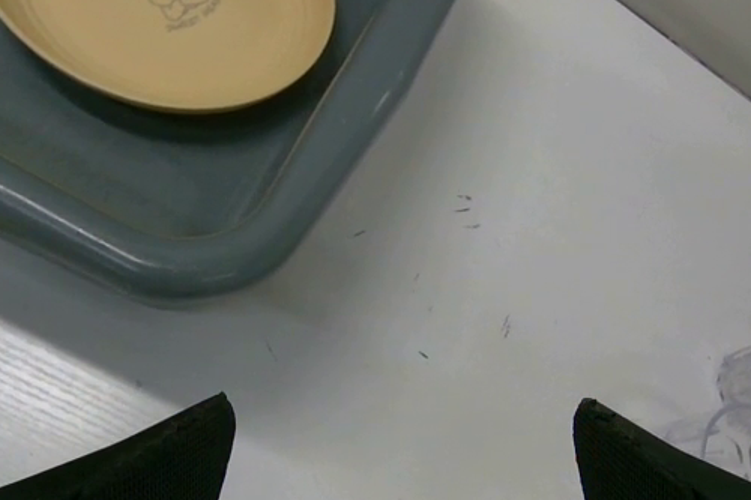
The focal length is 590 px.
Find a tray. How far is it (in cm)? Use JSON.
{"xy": [168, 207], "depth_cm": 33.2}
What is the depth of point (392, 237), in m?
0.389
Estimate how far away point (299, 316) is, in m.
0.351
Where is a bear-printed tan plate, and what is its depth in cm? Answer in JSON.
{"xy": [173, 45], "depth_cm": 35.1}
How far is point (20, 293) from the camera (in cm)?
29.7
